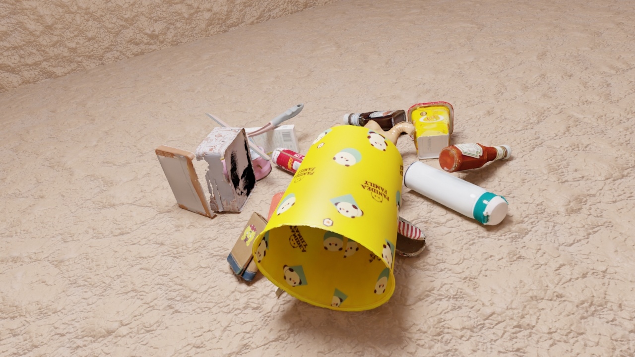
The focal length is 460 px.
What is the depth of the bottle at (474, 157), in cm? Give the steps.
Opposite edges: (438, 161), (510, 149)
Real size ≈ 16.5 cm
Apparent size = √((510 - 438)² + (161 - 149)²) = 73 px
Distance = focal length × real size / apparent size = 460 × 16.5 / 73 = 104.0 cm
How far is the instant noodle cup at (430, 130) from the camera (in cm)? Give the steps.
Opposite edges: (430, 102), (430, 158)
Real size ≈ 14.4 cm
Apparent size = 158 - 102 = 56 px
Distance = focal length × real size / apparent size = 460 × 14.4 / 56 = 118.3 cm
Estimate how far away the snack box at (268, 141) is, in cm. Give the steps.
Opposite edges: (248, 138), (296, 134)
Real size ≈ 13.4 cm
Apparent size = √((296 - 248)² + (138 - 134)²) = 48 px
Distance = focal length × real size / apparent size = 460 × 13.4 / 48 = 128.4 cm
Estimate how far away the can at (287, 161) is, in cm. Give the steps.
Opposite edges: (272, 152), (299, 166)
Real size ≈ 8.0 cm
Apparent size = √((299 - 272)² + (166 - 152)²) = 30 px
Distance = focal length × real size / apparent size = 460 × 8.0 / 30 = 122.7 cm
